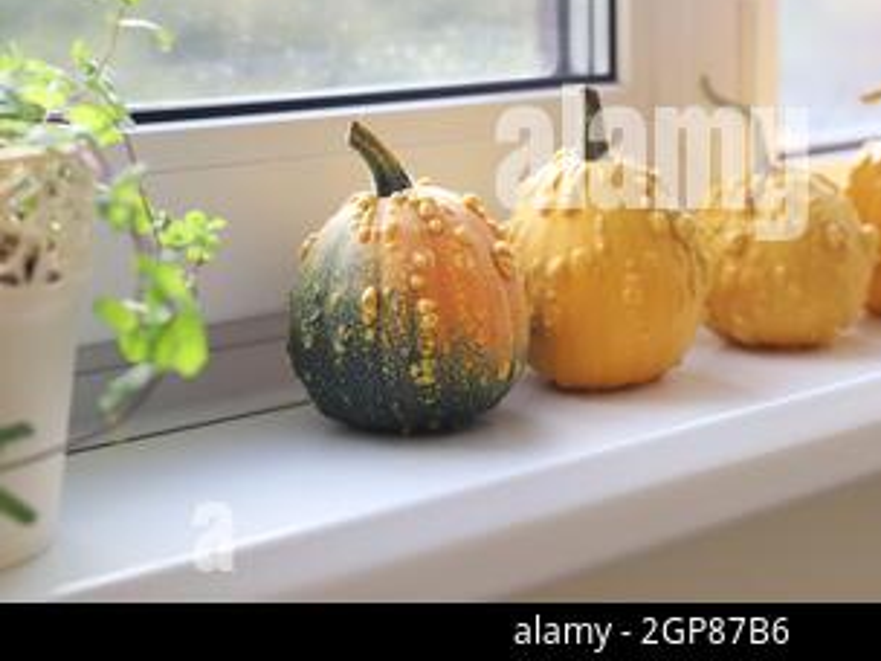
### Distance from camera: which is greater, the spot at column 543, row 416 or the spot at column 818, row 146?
The spot at column 818, row 146

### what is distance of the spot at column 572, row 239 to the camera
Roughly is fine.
Approx. 981 millimeters

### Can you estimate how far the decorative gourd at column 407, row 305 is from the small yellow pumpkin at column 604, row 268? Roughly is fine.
Approx. 97 millimeters

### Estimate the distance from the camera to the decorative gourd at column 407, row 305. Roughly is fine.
Approx. 912 millimeters

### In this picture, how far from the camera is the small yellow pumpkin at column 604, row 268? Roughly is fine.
Approx. 976 millimeters

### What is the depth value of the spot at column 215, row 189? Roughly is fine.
Approx. 983 millimeters

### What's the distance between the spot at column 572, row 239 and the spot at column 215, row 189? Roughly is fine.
Approx. 143 millimeters

